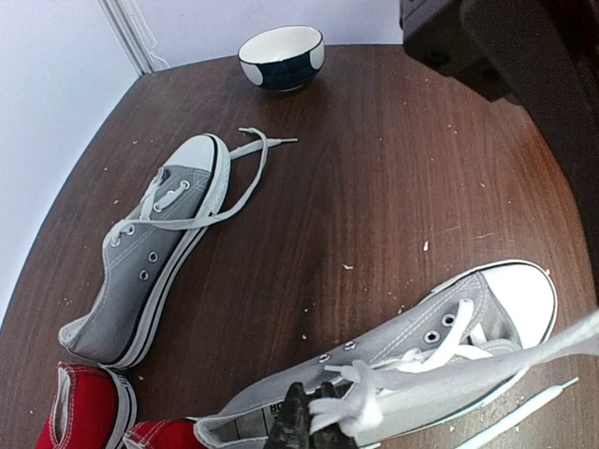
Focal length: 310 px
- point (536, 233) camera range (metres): 0.24
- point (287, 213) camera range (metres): 0.29
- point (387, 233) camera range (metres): 0.27
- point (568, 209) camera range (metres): 0.24
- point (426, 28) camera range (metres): 0.06
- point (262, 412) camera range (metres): 0.17
